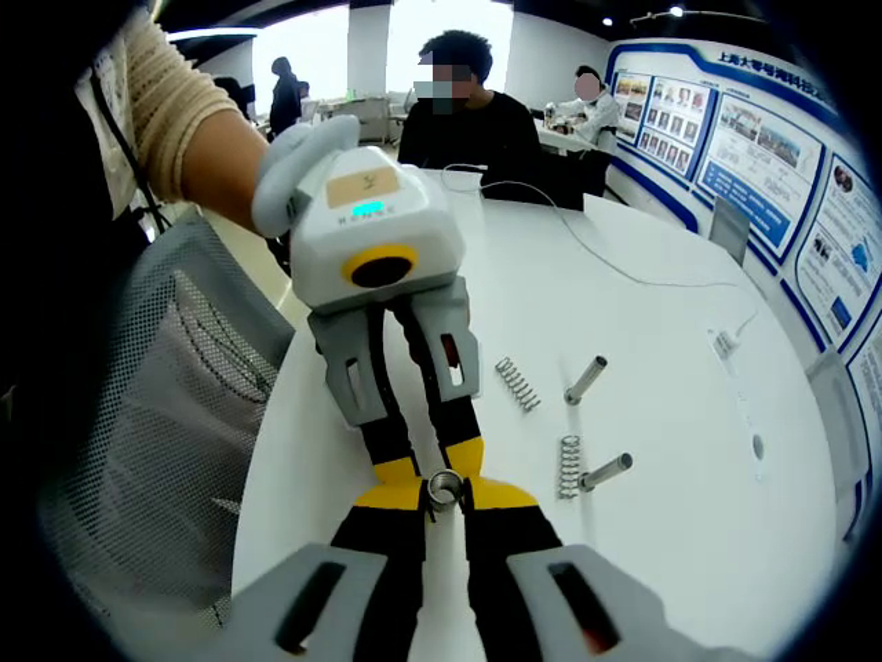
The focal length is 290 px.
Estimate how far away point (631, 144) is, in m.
2.39
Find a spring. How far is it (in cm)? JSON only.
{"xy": [528, 400], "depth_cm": 23.2}
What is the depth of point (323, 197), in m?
0.09
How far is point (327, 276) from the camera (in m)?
0.10
